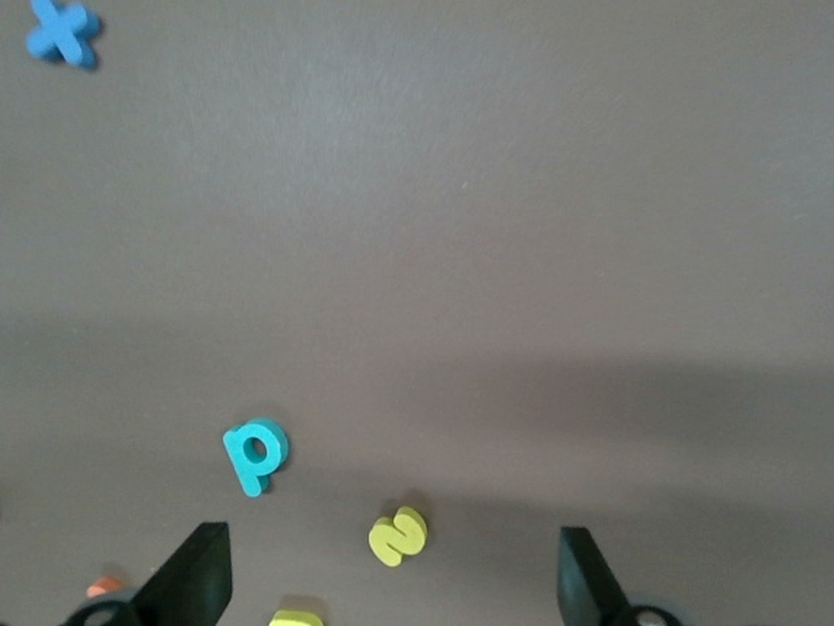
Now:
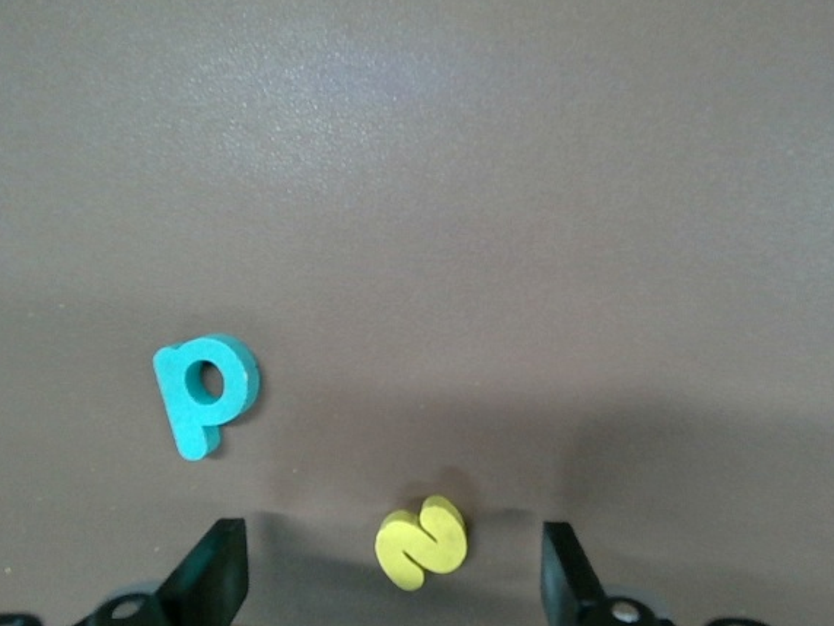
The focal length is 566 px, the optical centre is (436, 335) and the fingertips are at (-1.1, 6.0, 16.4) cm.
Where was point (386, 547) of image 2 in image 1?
[375, 541]
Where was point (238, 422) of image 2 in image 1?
[279, 471]
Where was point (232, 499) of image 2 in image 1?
[280, 518]
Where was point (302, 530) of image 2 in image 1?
[326, 532]
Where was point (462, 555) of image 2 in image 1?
[422, 543]
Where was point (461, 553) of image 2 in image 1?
[421, 542]
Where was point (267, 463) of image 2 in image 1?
[299, 493]
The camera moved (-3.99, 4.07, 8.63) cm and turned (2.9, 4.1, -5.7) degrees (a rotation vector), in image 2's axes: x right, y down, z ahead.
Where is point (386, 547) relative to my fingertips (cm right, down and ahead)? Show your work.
Same point in image 1: (375, 541)
Lens distortion: small
Corrected for the turn = (375, 541) rotated by (-2.9, -4.1, 5.7) degrees = (310, 567)
Disparity in x = 310 − 386 = -76 px
Pixels from centre = 310 − 436 = -126 px
Depth = (focal length × move right − pixels from centre × move ahead) / disparity = (566 × (-3.99) − (-126) × 8.63) / (-76) = (-2258.34 − (-1087.38)) / (-76) = -1170.96 / (-76) = 15.4 cm
Right of the camera = (x − centre x) × depth / focal length = (386 − 436) × 15.4 / 566 = -1.4 cm
Down from the camera = (y − centre y) × depth / focal length = (547 − 335) × 15.4 / 566 = 5.8 cm
Offset = (right, down, depth) − fingertips = (-1.4, 5.8, 15.4) − (-1.1, 6.0, 16.4) = (-0.3, -0.2, -1.0) cm
Between the fingers? yes
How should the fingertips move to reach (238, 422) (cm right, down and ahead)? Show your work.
Same point in image 1: (279, 471)
Lens distortion: small
Corrected for the turn = (279, 471) rotated by (-2.9, -4.1, 5.7) degrees = (217, 486)
Disparity in y = 486 − 422 = 64 px
Pixels from centre = 486 − 335 = 151 px
Depth = (focal length × move down − pixels from centre × move ahead) / disparity = (566 × 4.07 − 151 × 8.63) / 64 = (2303.62 − 1303.13) / 64 = 1000.49 / 64 = 15.6 cm
Right of the camera = (x − centre x) × depth / focal length = (238 − 436) × 15.6 / 566 = -5.5 cm
Down from the camera = (y − centre y) × depth / focal length = (422 − 335) × 15.6 / 566 = 2.4 cm
Offset = (right, down, depth) − fingertips = (-5.5, 2.4, 15.6) − (-1.1, 6.0, 16.4) = (-4.4, -3.6, -0.8) cm
Between the fingers? no
